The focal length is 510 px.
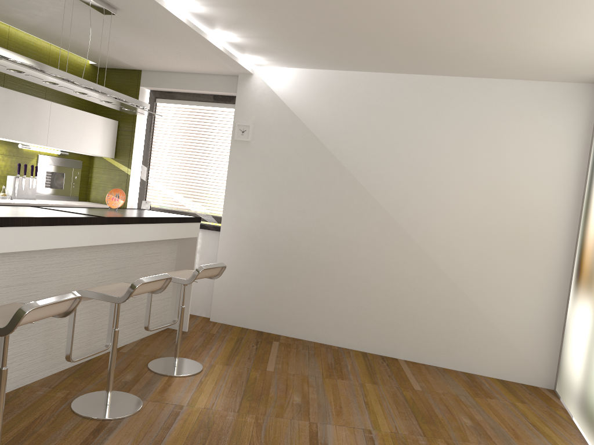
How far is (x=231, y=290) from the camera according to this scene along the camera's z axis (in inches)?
216

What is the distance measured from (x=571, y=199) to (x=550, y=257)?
545 millimetres

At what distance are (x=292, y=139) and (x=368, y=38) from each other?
1497 millimetres

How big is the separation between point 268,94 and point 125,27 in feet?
5.20

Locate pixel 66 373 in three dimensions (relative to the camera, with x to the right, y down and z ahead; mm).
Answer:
(-1630, 1068, 3636)

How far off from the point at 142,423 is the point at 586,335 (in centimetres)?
319

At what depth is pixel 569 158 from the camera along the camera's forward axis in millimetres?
4585

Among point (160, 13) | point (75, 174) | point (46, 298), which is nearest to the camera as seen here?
point (46, 298)

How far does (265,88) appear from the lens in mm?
5362

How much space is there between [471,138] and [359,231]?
1371 millimetres

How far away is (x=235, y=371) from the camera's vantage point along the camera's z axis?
13.5ft

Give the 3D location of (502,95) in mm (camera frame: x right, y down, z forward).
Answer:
(1886, -1171, 4732)

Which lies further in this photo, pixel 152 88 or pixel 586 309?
pixel 152 88

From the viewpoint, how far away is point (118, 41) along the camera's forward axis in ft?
15.6

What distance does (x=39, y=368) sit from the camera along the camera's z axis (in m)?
3.46

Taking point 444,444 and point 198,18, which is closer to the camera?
point 444,444

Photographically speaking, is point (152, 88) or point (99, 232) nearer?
point (99, 232)

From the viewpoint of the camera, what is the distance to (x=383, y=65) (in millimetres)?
4785

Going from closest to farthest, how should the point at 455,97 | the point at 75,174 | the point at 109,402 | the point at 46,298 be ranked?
1. the point at 46,298
2. the point at 109,402
3. the point at 455,97
4. the point at 75,174

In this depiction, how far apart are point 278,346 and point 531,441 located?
2.31 m

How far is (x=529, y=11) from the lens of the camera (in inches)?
125

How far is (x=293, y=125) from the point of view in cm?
528

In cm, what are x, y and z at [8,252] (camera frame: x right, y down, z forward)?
(-173, 18, 309)
